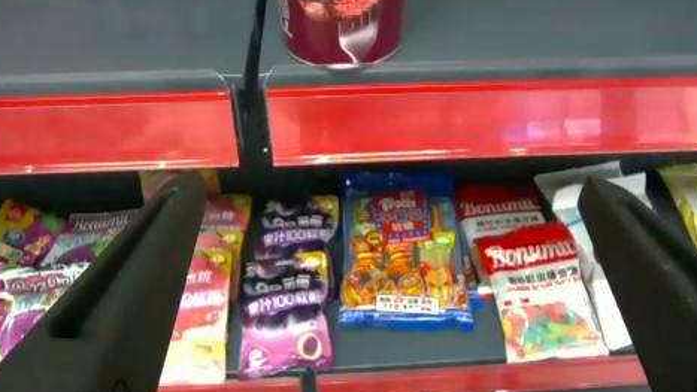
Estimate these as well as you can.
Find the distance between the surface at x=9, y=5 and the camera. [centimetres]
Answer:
Maybe 30.8 cm.
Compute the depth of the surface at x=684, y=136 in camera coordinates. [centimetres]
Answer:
Its depth is about 25.6 cm.
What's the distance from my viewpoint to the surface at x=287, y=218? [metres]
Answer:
Its depth is about 0.677 m.
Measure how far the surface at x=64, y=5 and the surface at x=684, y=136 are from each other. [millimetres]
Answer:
About 367 mm apart.
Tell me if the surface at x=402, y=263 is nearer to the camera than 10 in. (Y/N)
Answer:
N
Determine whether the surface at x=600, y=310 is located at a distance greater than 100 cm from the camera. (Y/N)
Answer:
N
